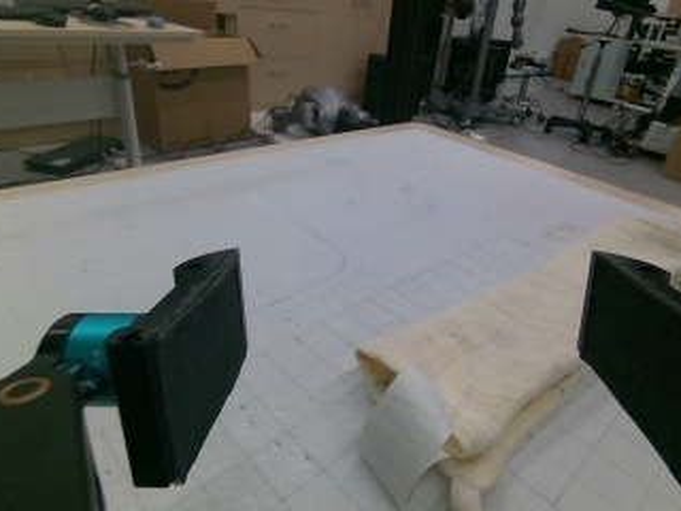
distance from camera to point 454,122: 137.2 inches
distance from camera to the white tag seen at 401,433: 6.9 inches
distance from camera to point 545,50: 154.3 inches
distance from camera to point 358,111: 103.2 inches
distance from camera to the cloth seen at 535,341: 9.2 inches
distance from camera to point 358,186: 17.7 inches
